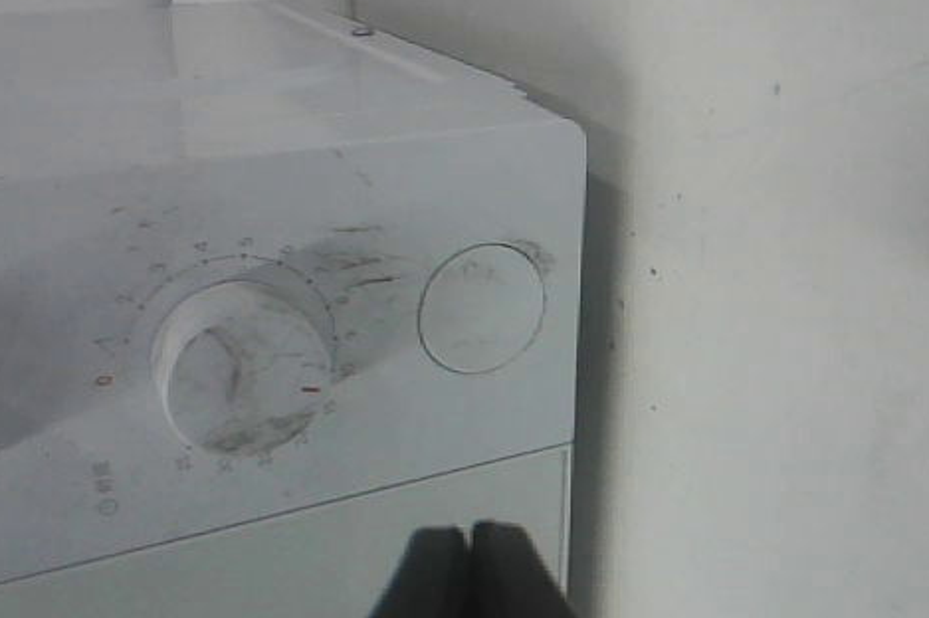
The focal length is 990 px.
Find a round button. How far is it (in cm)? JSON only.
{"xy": [484, 311], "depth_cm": 25.3}
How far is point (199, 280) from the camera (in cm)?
22.0
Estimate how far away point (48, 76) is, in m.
0.296
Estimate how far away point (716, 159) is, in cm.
22.7
